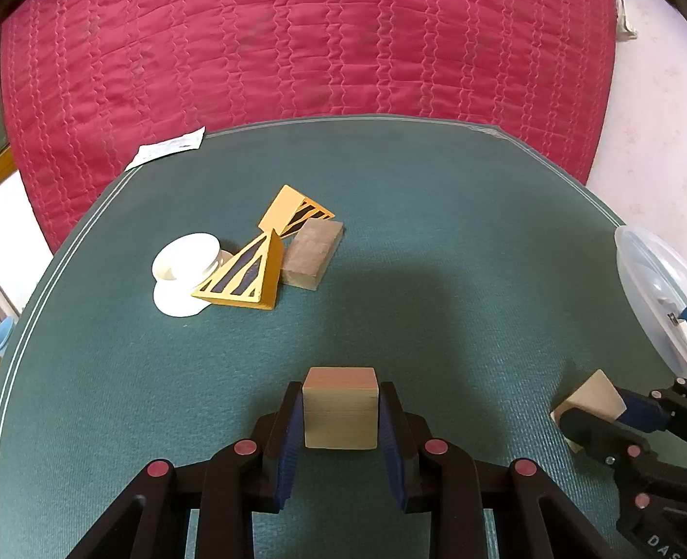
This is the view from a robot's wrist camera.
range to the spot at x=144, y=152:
43.7cm
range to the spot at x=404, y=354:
15.2cm
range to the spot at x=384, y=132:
44.3cm
